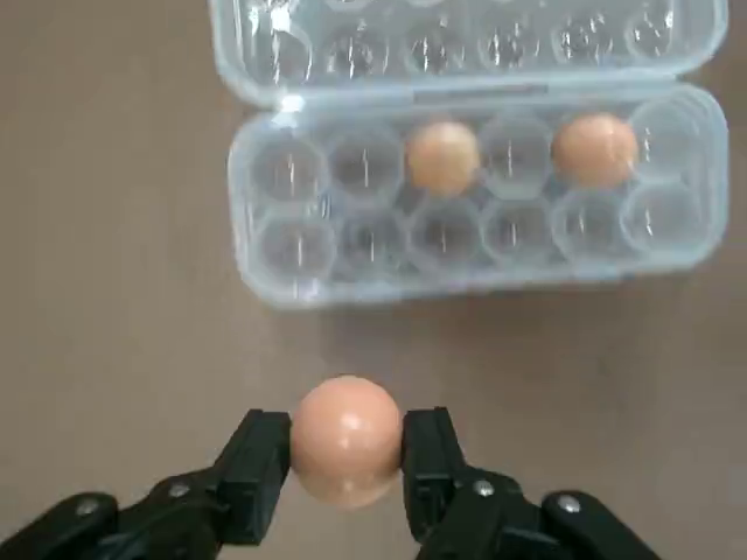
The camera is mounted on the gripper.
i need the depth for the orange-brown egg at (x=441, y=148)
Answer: about 0.261 m
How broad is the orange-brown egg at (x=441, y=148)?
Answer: about 0.043 m
